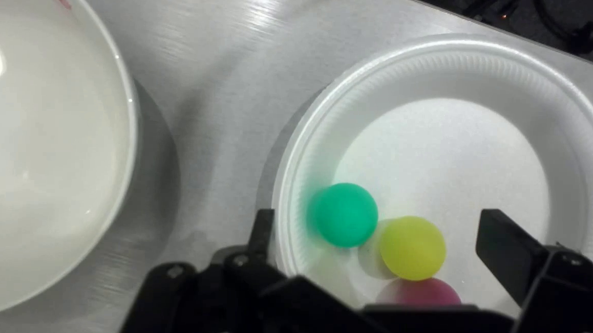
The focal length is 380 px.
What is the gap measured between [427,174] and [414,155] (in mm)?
16

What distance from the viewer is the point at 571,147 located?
241mm

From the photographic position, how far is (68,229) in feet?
0.745

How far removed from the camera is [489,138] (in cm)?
26.1

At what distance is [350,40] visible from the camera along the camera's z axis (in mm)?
256

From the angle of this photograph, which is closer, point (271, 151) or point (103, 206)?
point (103, 206)

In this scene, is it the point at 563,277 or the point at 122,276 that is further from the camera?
the point at 122,276

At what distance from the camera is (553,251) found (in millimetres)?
119

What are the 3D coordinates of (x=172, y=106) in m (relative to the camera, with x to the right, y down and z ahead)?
(-0.083, -0.040, 0.252)

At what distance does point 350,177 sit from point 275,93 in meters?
0.076

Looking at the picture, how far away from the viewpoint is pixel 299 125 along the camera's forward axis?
23.1 centimetres

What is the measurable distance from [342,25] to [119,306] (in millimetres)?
244

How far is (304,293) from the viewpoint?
9.2 cm

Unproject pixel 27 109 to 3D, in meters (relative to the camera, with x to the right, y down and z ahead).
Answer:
(-0.167, -0.035, 0.236)

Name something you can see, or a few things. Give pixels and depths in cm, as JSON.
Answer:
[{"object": "green ball", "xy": [345, 214], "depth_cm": 23.0}, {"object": "plate", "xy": [448, 151], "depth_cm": 26.0}]

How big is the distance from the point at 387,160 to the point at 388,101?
0.040 m

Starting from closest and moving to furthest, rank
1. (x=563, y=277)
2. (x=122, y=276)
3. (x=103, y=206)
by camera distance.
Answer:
(x=563, y=277)
(x=103, y=206)
(x=122, y=276)

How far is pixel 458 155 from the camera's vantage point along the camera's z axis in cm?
26.1
